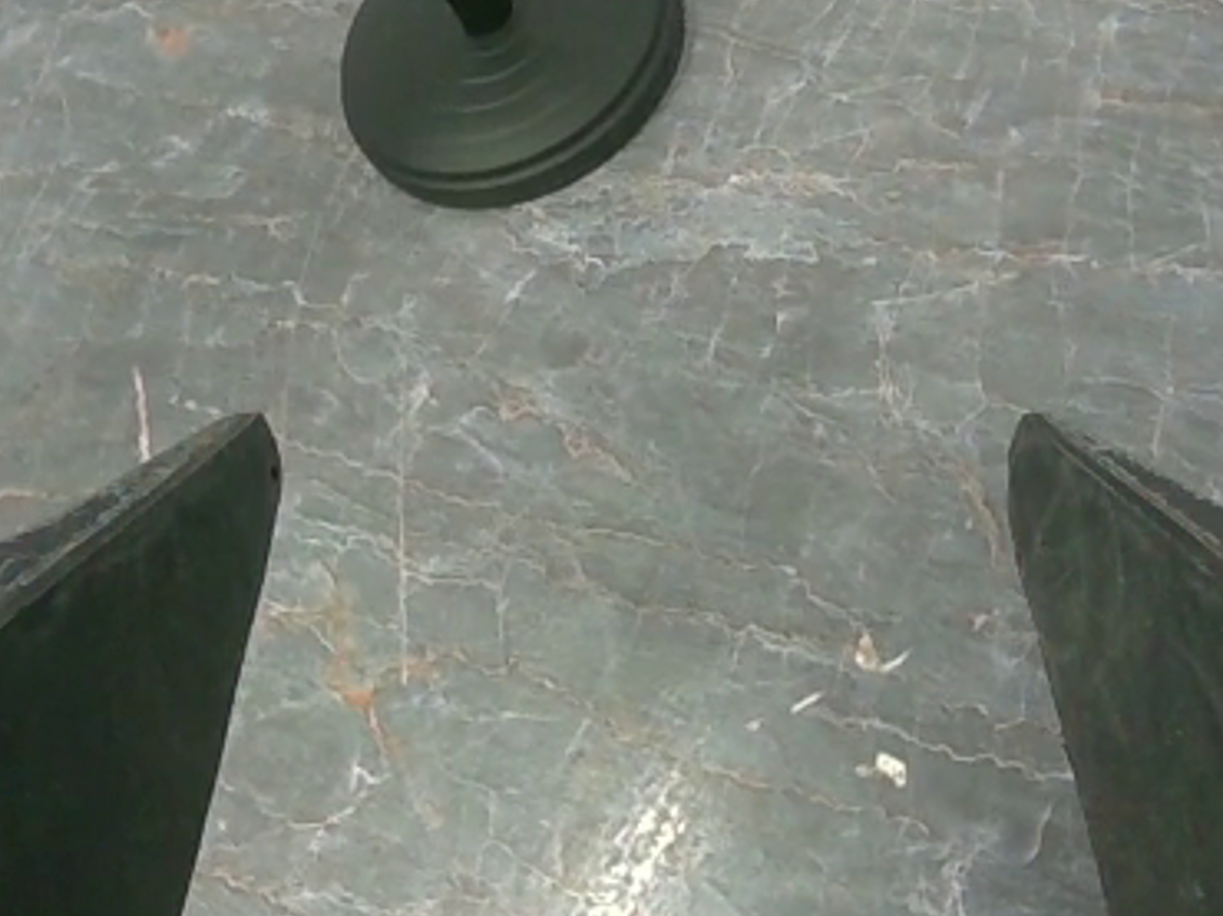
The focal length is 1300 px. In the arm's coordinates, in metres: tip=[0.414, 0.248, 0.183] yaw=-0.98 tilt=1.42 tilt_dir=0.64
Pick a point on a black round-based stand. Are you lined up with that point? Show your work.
Black round-based stand: at (500, 117)
Where the gripper would land if it went straight down: (859, 743)
Error right in the image ≈ -0.087 m
Error up in the image ≈ 0.177 m
Image right, in the arm's axes = (cos(yaw), sin(yaw)) = (cos(-0.98), sin(-0.98)) = (0.557, -0.830)
Image up, in the arm's axes = (-sin(yaw), cos(yaw)) = (0.830, 0.557)
Move = error right · image right + error up · image up = -0.087 · (0.557, -0.830) + 0.177 · (0.830, 0.557) = (0.098, 0.171) m
Goal = tip + move = (0.414, 0.248) + (0.098, 0.171) = (0.512, 0.419) m
Length of the move = √(0.098² + 0.171²) = 0.197 m
Lined up (within 0.02 m)? 0.197 ≥ 0.02, so no
